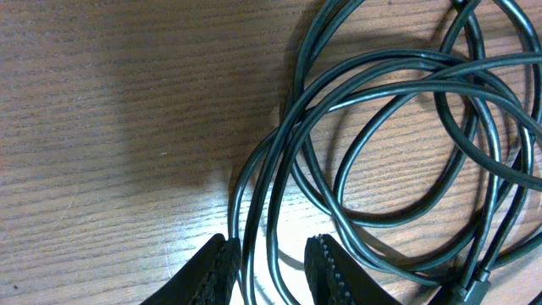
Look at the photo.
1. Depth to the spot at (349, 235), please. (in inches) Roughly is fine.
Close to 5in.
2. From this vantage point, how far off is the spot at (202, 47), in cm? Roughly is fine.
Depth: 11cm.
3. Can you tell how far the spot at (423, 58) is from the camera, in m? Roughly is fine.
Estimated at 0.12m.
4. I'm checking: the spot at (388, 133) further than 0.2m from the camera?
No.
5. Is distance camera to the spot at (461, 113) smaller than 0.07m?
No.
